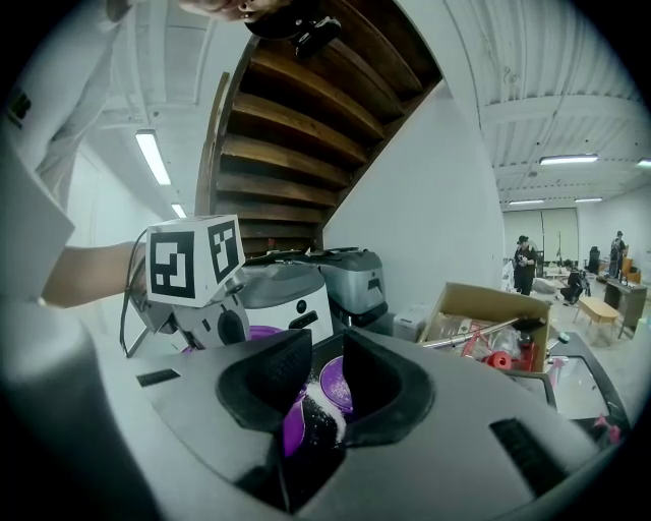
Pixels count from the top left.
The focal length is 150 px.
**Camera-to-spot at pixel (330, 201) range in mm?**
about 1609 mm

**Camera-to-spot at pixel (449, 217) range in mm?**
about 939 mm

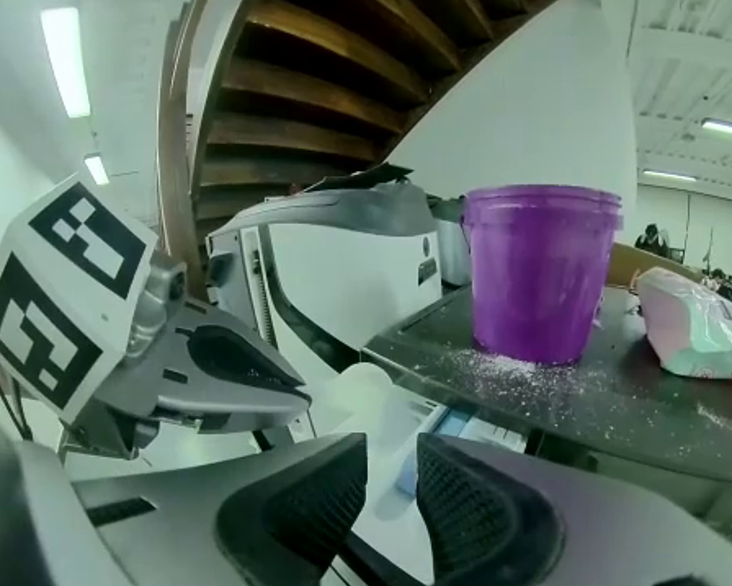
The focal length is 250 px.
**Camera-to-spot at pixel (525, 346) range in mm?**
about 211 mm

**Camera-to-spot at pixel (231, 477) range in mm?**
about 57 mm

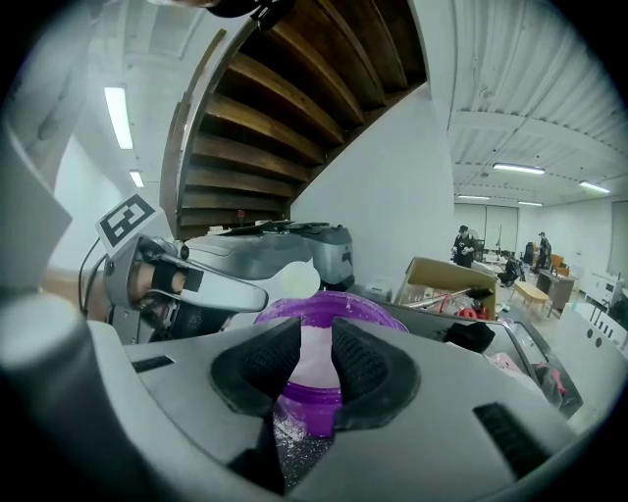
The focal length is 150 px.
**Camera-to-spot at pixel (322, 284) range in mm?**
about 1066 mm

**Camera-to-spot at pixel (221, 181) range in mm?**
about 1067 mm

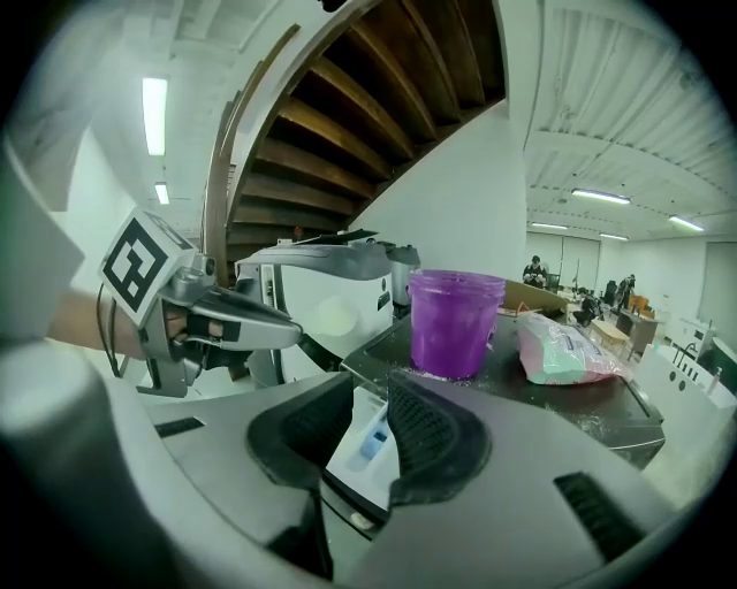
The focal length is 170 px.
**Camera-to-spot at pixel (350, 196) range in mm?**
about 1630 mm

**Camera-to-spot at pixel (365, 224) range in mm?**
about 1836 mm

